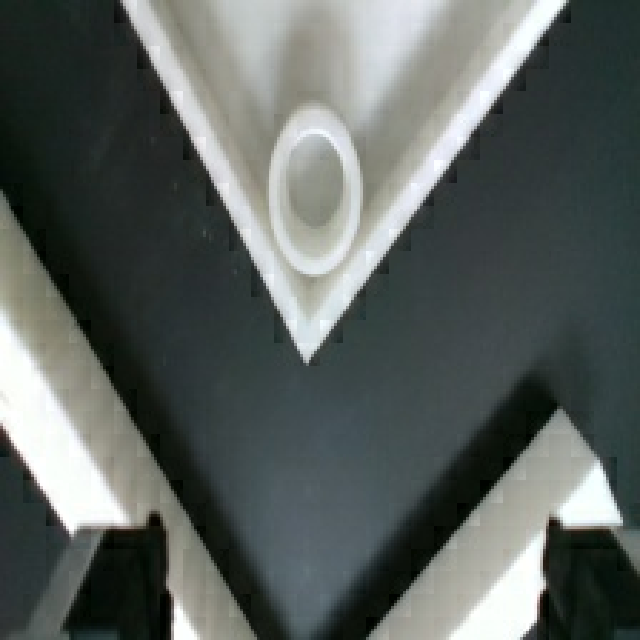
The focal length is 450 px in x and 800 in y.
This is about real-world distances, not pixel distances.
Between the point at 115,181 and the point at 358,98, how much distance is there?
98 mm

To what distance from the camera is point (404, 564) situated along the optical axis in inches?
8.38

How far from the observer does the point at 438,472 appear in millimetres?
206

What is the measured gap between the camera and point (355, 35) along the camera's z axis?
17.3cm

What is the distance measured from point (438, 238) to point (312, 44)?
6.7 cm

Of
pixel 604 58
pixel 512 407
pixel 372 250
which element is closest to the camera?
pixel 372 250

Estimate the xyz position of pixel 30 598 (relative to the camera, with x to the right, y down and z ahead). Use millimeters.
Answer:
(-137, 74, 209)

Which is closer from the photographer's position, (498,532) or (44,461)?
(44,461)

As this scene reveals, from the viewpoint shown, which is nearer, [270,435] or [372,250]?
[372,250]

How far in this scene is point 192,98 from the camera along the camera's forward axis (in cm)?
15.0

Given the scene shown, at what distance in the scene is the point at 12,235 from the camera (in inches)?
6.88

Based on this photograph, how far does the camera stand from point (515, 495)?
0.194 m

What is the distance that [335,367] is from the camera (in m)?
0.195

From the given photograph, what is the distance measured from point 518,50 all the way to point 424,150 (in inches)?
1.37

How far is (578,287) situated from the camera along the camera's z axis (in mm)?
195

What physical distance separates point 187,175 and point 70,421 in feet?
0.220

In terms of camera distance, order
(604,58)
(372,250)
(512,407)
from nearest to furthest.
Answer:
1. (372,250)
2. (604,58)
3. (512,407)

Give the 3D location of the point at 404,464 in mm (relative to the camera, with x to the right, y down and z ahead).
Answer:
(36, 38, 204)

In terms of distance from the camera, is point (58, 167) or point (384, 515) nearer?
point (58, 167)

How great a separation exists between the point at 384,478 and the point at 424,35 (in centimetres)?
10.7

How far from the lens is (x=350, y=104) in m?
0.177

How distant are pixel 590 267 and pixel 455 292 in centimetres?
5.8

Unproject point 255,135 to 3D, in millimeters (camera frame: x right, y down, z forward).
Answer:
(-27, -40, 177)
